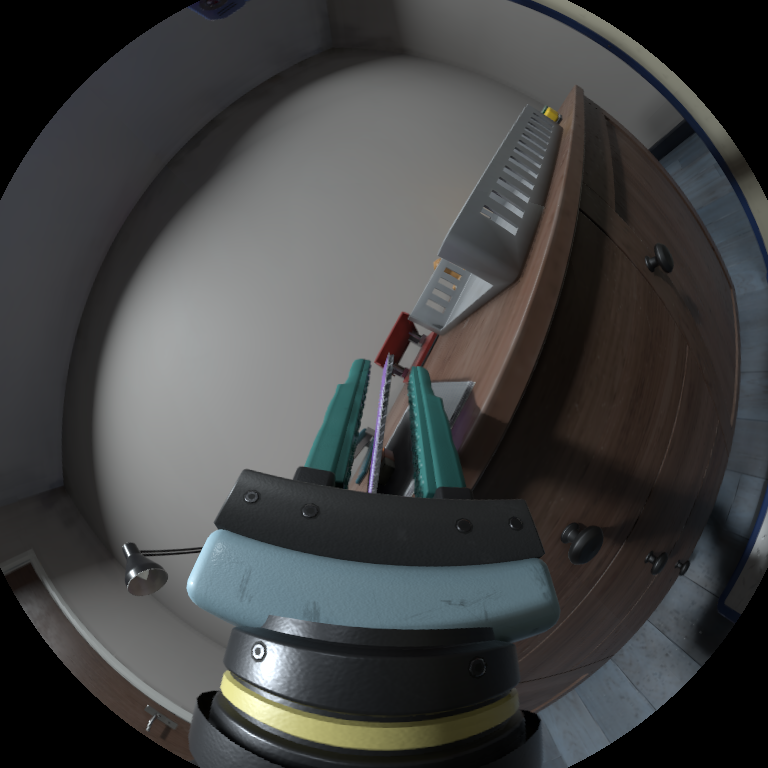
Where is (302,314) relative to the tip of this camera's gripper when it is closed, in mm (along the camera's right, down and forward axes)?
(-223, -181, 482)

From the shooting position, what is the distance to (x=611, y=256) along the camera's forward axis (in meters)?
0.149

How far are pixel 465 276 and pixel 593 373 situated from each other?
0.319m

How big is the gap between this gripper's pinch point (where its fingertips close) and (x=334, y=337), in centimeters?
51.4

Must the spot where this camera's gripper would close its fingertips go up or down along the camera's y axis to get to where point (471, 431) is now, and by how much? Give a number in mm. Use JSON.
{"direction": "down", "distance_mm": 32}

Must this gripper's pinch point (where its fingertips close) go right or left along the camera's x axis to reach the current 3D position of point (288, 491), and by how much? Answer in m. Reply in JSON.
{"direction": "left", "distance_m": 0.027}

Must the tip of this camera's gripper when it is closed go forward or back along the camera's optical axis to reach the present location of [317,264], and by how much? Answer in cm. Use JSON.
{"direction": "forward", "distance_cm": 48.3}

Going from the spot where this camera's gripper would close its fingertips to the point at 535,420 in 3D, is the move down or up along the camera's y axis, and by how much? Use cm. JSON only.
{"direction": "down", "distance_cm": 3.0}

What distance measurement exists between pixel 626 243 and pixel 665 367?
0.444ft

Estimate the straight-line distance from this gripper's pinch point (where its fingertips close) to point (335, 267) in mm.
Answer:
594

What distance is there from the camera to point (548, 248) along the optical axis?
5.32 inches

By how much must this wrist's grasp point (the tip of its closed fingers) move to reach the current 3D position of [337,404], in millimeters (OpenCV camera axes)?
(-24, 15, -56)

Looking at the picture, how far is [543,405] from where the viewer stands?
147 millimetres

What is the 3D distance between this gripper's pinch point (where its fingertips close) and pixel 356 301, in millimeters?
535

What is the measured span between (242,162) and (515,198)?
1.111m

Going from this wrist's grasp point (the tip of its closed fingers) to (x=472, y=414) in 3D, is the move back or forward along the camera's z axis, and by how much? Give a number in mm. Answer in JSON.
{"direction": "back", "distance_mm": 26}

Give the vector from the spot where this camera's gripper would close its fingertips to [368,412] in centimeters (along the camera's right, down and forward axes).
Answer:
(-4.4, 7.9, 48.5)

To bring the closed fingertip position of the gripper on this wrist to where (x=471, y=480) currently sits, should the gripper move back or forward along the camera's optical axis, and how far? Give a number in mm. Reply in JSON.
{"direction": "back", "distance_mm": 35}

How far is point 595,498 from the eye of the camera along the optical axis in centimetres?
14.8

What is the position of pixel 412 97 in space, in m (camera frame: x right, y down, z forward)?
(0.136, -1.363, 0.659)
